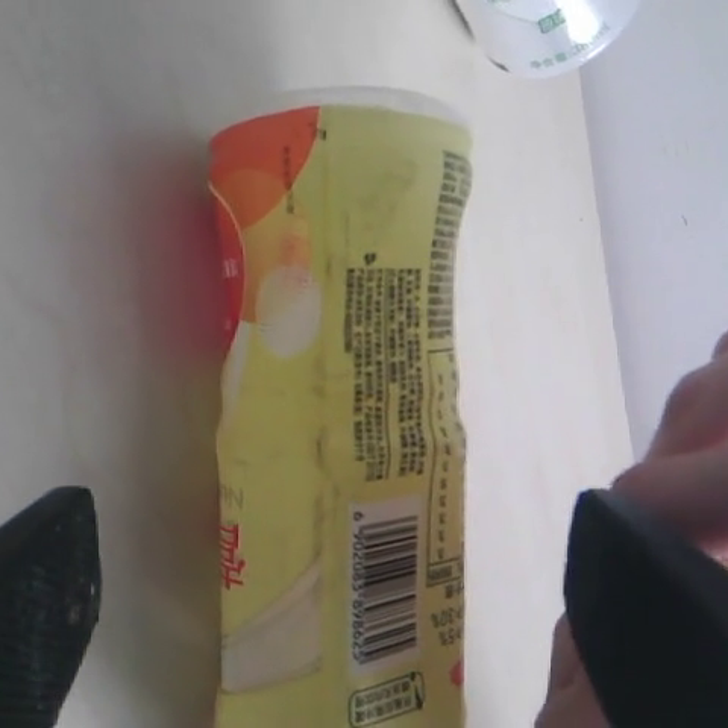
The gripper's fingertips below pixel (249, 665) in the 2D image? No.
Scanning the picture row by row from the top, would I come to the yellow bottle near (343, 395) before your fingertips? Yes.
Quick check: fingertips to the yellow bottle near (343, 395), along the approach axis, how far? ~4.5 centimetres.
